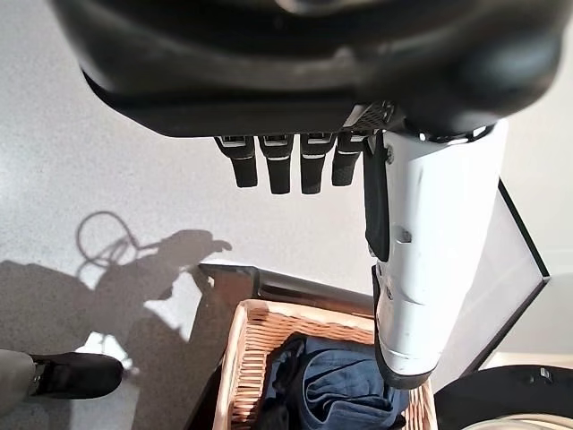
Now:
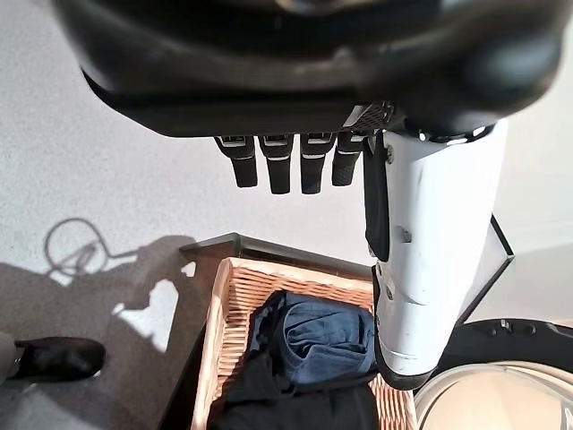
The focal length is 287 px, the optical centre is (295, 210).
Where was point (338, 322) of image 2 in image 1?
[362, 371]
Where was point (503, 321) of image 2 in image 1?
[543, 369]
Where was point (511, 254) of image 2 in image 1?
[547, 276]
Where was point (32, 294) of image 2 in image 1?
[56, 308]
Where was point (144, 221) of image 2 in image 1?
[166, 237]
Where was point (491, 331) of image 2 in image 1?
[528, 378]
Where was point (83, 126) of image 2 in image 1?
[111, 141]
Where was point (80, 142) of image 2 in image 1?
[107, 157]
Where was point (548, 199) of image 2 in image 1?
out of view
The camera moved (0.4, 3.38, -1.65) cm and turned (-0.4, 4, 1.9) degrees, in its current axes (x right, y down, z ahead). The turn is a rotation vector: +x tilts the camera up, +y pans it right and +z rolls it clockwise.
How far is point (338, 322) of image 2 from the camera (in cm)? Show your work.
In image 1: (362, 371)
Lens distortion: small
With the camera's turn undone = (362, 371) rotated by (0.4, -4, -1.9) degrees = (346, 364)
Shift in y = 364 - 322 = 42 px
Pixels from centre = 364 - 210 = 154 px
Depth = (focal length × move down - pixels from centre × move ahead) / shift = (287 × 3.38 - 154 × (-1.65)) / 42 = (970.06 - (-254.1)) / 42 = 1224.16 / 42 = 29.1 cm
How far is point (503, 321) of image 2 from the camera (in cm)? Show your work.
In image 1: (543, 369)
Lens distortion: small
With the camera's turn undone = (543, 369) rotated by (0.4, -4, -1.9) degrees = (514, 350)
Shift in y = 350 - 321 = 29 px
Pixels from centre = 350 - 210 = 140 px
Depth = (focal length × move down - pixels from centre × move ahead) / shift = (287 × 3.38 - 140 × (-1.65)) / 29 = (970.06 - (-231)) / 29 = 1201.06 / 29 = 41.4 cm
